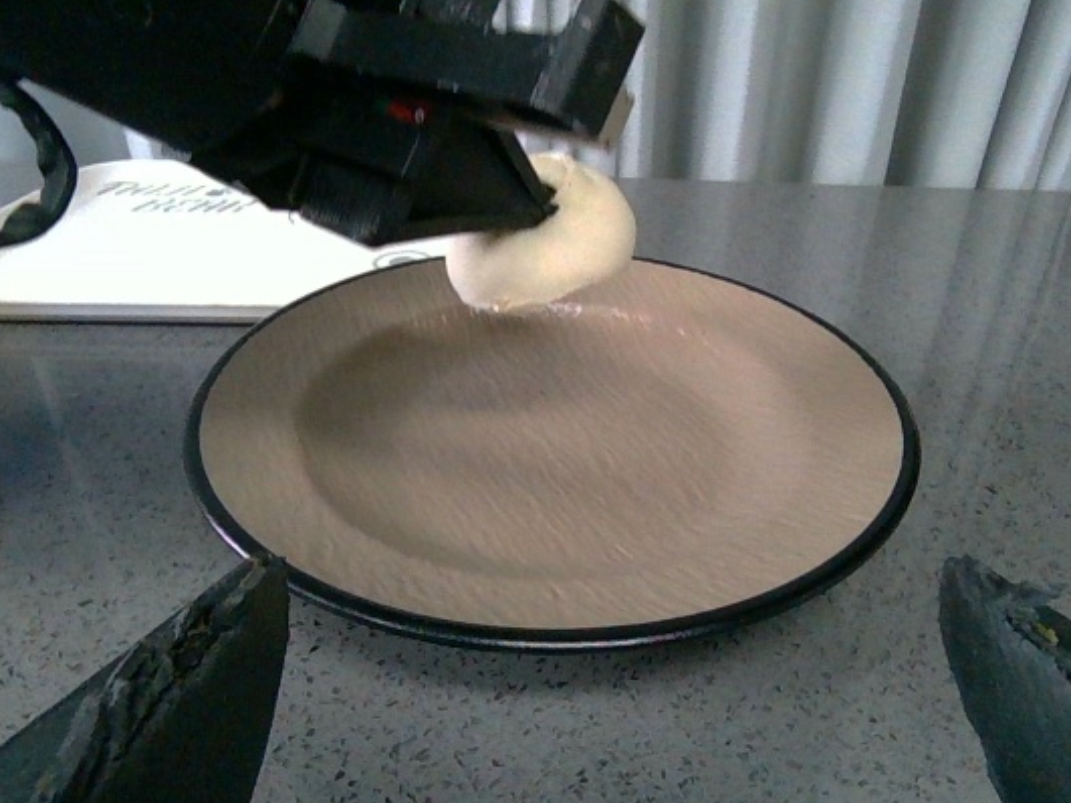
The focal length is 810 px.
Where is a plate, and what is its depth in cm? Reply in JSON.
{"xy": [654, 459], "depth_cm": 27.8}
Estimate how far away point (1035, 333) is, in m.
0.409
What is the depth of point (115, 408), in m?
0.340
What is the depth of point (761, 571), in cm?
19.4
